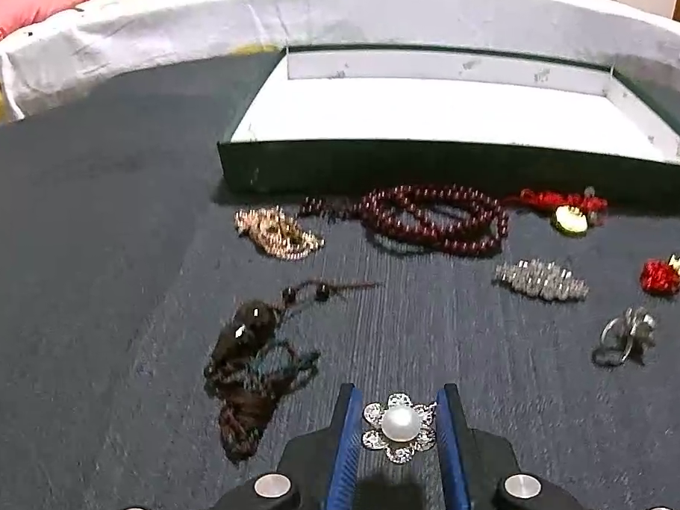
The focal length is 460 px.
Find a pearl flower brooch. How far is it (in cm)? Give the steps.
Position in the image: (401, 428)
Edge pixels: (398, 393), (398, 464)
Size in the image = 464 - 393 = 71 px
True size ~ 2.0 cm
Depth = focal length * true size / size in the image = 460 * 2.0 / 71 = 13.0 cm
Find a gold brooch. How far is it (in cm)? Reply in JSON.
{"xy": [277, 233], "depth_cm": 22.8}
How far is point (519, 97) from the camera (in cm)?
38.8
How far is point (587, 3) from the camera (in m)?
0.552
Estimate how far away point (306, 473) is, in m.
0.083
